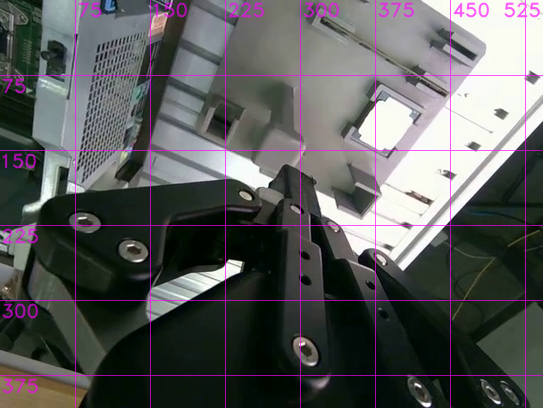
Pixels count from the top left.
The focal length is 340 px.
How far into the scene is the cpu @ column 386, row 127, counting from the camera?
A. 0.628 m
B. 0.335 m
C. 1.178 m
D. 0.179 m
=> B
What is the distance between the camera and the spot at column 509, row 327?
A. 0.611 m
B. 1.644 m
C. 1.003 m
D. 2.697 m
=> B
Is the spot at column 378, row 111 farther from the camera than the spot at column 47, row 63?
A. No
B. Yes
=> B
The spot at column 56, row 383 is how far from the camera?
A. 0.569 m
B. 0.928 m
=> B
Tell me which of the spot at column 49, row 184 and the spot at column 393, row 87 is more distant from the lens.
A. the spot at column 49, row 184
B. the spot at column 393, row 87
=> B
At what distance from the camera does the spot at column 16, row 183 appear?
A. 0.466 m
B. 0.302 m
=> B
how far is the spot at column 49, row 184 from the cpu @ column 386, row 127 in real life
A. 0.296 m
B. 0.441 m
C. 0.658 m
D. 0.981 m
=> A
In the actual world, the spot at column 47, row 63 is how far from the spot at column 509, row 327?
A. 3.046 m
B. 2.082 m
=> B
